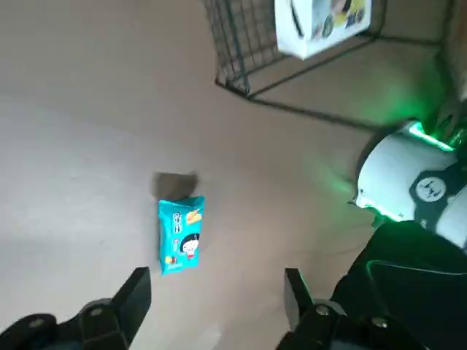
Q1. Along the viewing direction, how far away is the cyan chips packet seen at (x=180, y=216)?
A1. about 0.323 m

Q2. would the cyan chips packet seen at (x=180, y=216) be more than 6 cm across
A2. no

